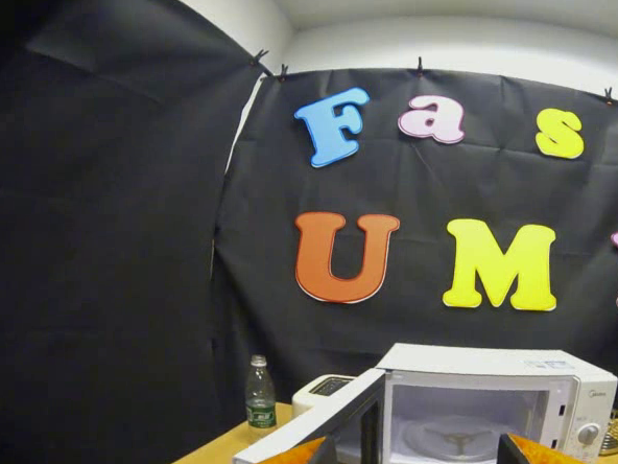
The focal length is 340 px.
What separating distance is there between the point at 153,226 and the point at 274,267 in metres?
0.382

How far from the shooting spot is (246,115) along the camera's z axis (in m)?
1.137

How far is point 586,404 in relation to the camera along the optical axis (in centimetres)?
28.8

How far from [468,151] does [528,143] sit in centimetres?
21.7

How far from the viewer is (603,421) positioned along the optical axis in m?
0.270

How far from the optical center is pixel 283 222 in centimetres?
102.6

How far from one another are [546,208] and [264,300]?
2.936 feet

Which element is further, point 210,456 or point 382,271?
point 382,271

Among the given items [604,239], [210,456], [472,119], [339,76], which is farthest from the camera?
[339,76]

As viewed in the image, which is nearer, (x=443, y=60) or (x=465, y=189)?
(x=465, y=189)

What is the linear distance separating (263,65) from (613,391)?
150.8 centimetres

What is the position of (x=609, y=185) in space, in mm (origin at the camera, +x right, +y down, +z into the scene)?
(912, -231, 742)

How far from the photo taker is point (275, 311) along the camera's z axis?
0.933 meters

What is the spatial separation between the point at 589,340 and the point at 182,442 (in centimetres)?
124.8

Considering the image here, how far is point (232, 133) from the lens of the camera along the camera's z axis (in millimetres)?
1071

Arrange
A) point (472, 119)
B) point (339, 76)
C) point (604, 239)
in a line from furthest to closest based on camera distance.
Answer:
1. point (339, 76)
2. point (472, 119)
3. point (604, 239)

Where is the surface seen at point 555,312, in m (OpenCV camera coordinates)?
(0.668, 0.237, 0.703)

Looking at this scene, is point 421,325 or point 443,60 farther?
point 443,60

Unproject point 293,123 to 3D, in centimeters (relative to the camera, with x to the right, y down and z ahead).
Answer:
(-8.0, -43.5, 114.8)

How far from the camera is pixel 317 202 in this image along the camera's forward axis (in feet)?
3.372

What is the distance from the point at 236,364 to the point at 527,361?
801mm

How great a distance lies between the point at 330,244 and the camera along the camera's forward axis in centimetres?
96.9

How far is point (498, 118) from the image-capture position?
3.147ft
